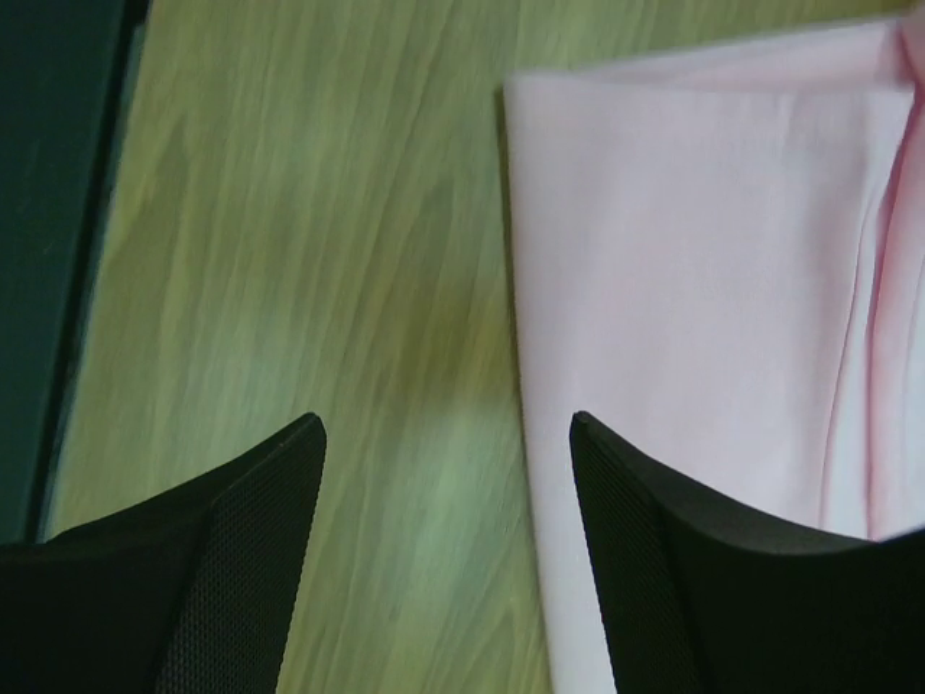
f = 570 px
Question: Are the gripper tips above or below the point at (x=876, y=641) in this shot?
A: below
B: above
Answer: B: above

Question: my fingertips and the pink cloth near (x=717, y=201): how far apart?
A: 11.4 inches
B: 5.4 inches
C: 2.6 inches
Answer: B: 5.4 inches

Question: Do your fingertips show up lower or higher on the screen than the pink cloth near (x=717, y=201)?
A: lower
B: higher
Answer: A: lower

